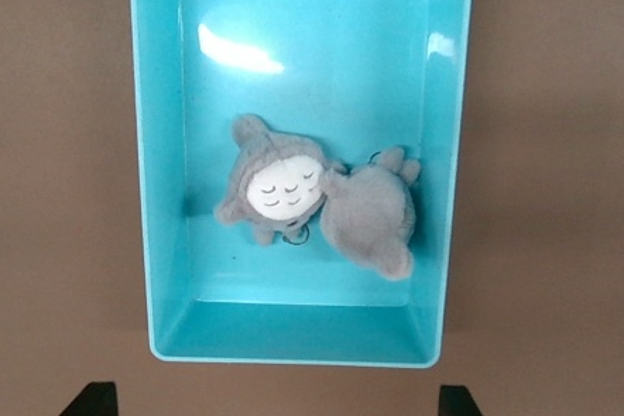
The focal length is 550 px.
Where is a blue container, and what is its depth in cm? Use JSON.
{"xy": [147, 150], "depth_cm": 42.5}
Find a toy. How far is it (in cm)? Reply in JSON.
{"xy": [314, 205], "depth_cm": 47.3}
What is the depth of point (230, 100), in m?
0.502
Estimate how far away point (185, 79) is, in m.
0.498
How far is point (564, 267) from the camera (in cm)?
53.7
